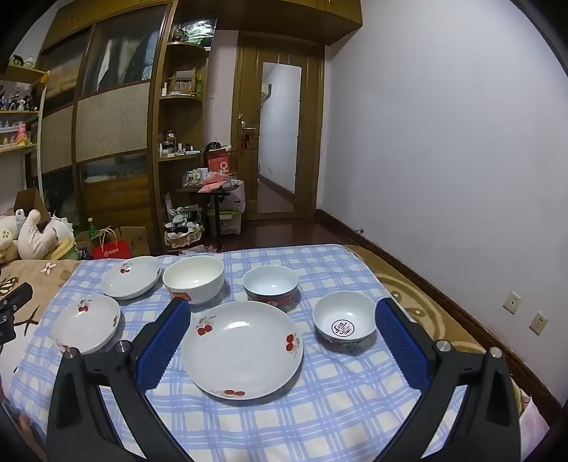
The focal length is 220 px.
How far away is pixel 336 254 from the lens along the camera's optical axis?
0.629 m

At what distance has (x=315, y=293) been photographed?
0.458 metres

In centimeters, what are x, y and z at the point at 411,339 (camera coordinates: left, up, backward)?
(-4.9, -3.9, -6.6)

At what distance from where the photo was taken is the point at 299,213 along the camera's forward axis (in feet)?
7.838

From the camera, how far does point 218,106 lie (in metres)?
1.705

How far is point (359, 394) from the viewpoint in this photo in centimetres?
23.0

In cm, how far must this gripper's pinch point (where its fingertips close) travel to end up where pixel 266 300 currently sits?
26.9

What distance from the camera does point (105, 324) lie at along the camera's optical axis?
311 mm

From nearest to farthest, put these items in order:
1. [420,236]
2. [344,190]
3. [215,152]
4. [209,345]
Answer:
[209,345], [420,236], [215,152], [344,190]

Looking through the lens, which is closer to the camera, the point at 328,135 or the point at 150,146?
the point at 150,146

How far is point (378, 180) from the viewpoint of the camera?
147.7 cm

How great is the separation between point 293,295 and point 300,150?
6.505 ft

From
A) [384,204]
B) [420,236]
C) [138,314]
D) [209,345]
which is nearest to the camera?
[209,345]

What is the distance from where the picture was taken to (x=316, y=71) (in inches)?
71.74

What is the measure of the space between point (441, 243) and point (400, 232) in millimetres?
340

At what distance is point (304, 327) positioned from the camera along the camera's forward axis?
1.216ft

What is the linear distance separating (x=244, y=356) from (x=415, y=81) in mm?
1593

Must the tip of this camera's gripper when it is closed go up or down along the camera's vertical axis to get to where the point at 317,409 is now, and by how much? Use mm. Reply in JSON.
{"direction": "down", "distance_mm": 196}

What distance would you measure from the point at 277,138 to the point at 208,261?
1.863m

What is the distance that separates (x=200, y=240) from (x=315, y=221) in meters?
1.288

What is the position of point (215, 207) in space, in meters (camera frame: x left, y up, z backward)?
(0.470, 0.197, -1.461)

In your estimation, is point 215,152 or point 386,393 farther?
point 215,152

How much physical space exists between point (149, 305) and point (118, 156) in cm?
141.6

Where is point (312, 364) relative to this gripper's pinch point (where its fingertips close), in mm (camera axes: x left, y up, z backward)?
(-42, -154, -155)

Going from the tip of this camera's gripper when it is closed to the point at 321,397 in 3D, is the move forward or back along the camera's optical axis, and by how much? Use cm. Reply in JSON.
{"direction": "forward", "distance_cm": 10.7}

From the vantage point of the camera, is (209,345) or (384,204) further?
(384,204)

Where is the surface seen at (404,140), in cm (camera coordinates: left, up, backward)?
(-78.5, 61.3, -116.5)
